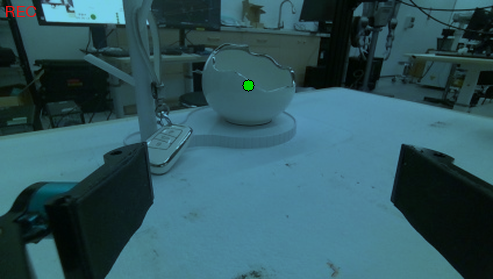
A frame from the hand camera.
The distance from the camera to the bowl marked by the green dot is 12.3 in.
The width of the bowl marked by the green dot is 5.0 in.
